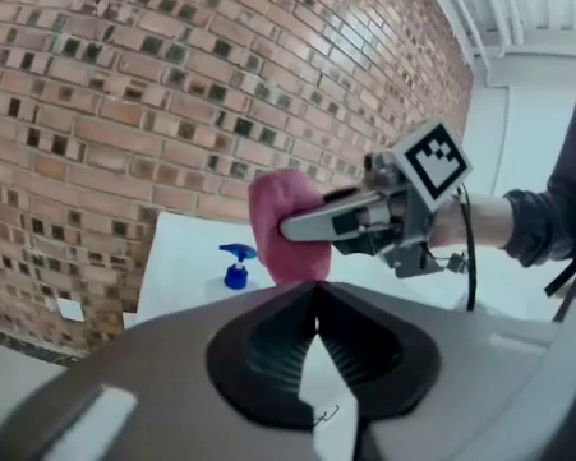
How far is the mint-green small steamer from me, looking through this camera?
No mint-green small steamer in view, so I can't say.
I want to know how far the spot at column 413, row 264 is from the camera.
I'd estimate 18.0 cm.
